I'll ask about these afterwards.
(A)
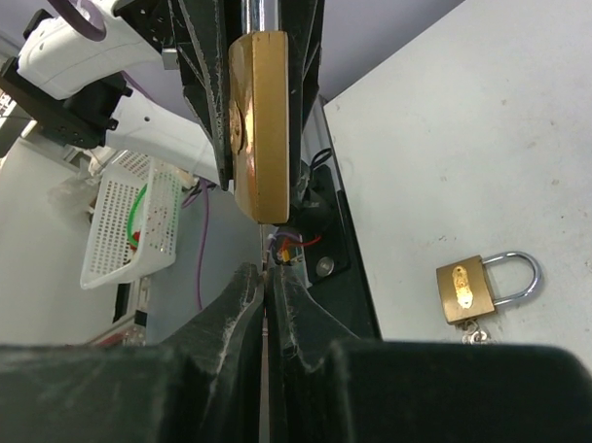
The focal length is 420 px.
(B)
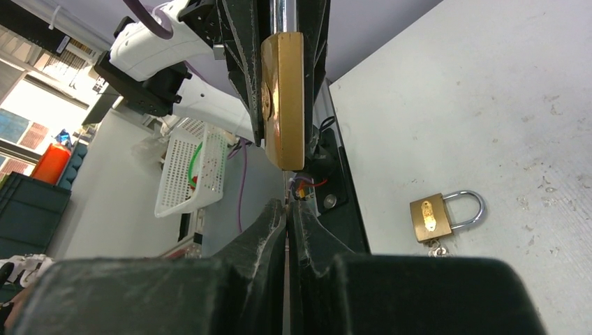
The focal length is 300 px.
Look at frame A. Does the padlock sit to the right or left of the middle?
right
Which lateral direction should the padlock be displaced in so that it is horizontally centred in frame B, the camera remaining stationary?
left
